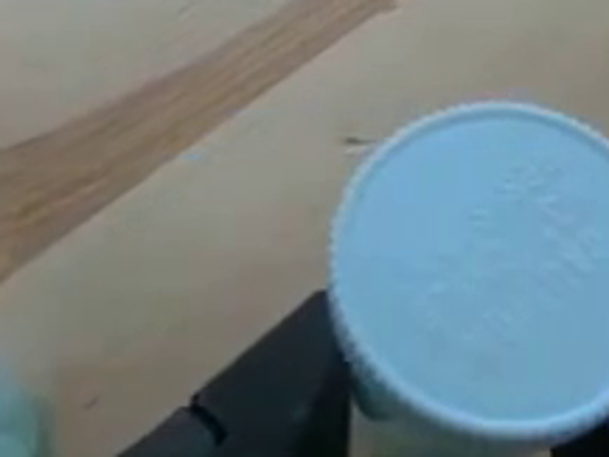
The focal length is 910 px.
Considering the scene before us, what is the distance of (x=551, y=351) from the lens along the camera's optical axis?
6.9 cm

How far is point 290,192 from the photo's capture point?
0.442 feet

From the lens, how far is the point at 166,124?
139 millimetres

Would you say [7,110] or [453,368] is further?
[7,110]

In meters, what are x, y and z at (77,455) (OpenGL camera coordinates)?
(-0.029, -0.029, -0.122)

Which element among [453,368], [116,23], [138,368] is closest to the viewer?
[453,368]

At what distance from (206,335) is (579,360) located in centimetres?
6.8

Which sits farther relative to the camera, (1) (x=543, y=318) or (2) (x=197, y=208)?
(2) (x=197, y=208)

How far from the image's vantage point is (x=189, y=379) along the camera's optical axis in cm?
12.5

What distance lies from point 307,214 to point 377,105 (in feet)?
0.070

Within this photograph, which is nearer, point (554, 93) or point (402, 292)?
point (402, 292)

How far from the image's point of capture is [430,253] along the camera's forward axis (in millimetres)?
72

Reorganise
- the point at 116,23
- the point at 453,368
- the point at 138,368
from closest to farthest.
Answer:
1. the point at 453,368
2. the point at 138,368
3. the point at 116,23

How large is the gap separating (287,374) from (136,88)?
0.073 meters

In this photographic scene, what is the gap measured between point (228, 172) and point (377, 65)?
2.9 centimetres

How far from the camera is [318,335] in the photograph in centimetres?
9.2

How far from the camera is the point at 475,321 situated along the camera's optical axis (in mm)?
70

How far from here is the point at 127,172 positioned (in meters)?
0.136

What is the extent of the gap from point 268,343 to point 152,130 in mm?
59

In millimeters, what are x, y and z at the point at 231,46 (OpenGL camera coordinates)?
(-11, 29, -144)

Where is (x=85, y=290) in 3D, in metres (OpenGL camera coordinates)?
(-0.030, -0.008, -0.130)

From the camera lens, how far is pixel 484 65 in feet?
0.466

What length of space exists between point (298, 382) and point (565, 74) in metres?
0.083
